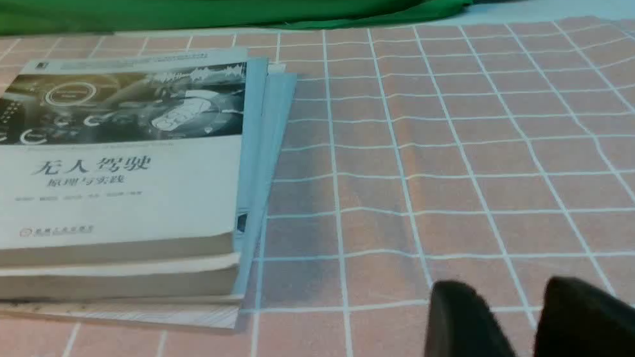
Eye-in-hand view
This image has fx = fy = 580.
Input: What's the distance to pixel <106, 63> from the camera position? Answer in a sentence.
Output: The camera is 43.2 centimeters from pixel <106, 63>.
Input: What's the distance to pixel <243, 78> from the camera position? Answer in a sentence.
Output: The camera is 40.1 centimeters from pixel <243, 78>.
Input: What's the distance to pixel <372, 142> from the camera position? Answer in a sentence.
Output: The camera is 42.3 centimeters from pixel <372, 142>.
